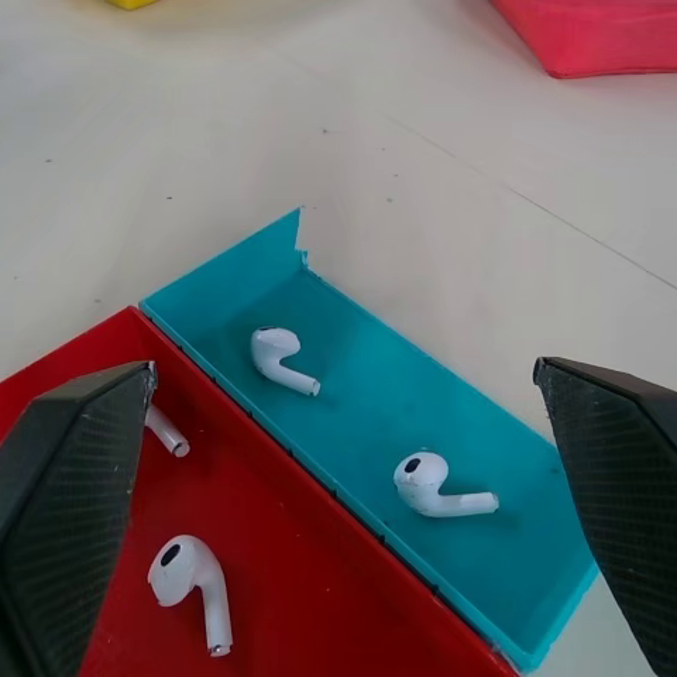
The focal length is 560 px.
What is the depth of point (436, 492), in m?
0.165
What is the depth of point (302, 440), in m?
0.192
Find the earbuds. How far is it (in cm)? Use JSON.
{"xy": [428, 483], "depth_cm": 16.2}
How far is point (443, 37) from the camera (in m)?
0.429
